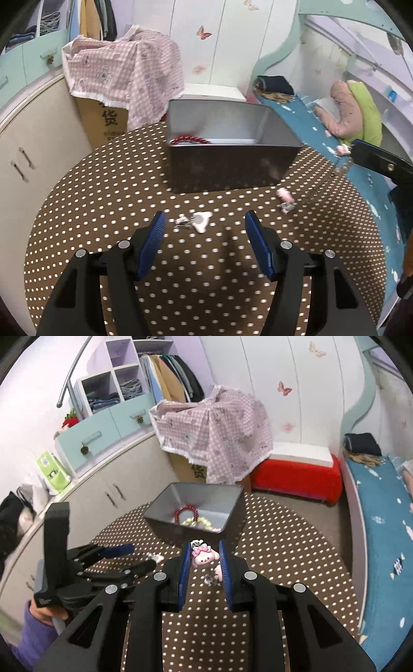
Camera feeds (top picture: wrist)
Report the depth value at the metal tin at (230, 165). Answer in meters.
approximately 0.153 meters
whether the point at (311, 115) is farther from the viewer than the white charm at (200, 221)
yes
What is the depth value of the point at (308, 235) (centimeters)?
approximately 15.5 centimeters
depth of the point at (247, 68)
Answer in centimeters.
approximately 122.2 centimeters
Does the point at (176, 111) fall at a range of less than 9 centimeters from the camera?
no
